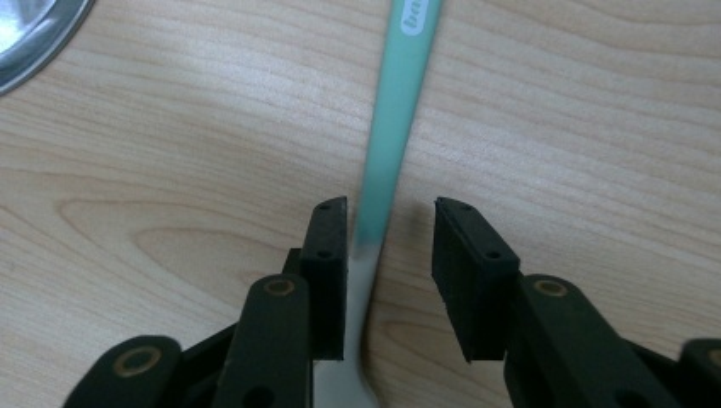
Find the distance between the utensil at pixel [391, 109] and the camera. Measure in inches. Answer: Depth: 4.6 in.
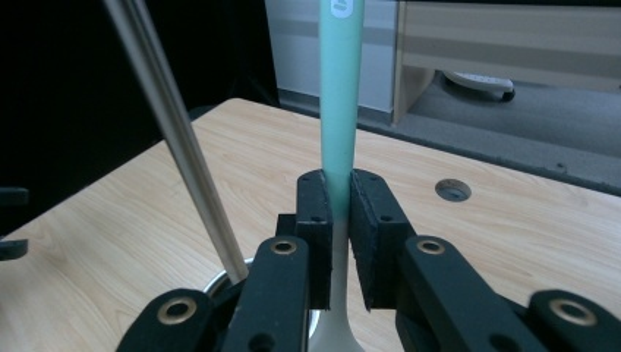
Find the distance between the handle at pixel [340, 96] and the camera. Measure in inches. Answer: Depth: 3.5 in.
